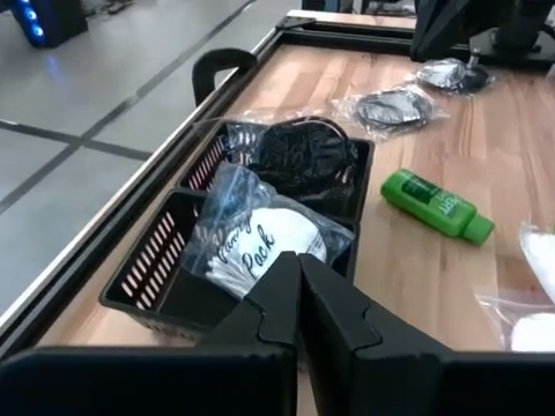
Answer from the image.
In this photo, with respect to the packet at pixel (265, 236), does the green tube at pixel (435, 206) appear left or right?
right

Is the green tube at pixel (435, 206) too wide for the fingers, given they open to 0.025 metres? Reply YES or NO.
YES

